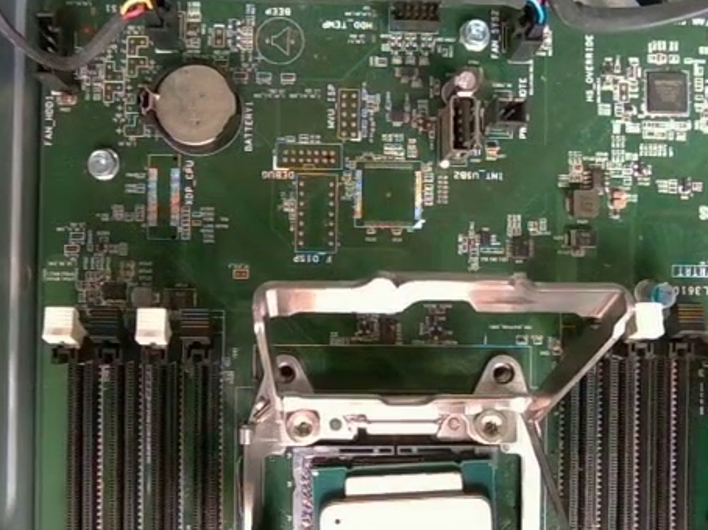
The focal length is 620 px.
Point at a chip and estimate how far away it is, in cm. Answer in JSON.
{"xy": [668, 88], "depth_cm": 16.2}
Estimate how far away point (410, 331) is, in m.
0.159
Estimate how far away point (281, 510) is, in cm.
15.6
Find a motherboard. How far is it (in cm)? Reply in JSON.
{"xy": [248, 142], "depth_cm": 15.8}
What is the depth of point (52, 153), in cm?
15.5
